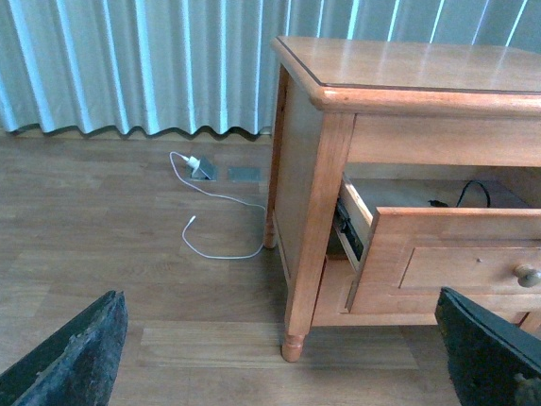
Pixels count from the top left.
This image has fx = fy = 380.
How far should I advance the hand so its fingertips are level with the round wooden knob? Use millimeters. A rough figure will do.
257 mm along the approach axis.
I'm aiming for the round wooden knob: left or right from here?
I'd say right.
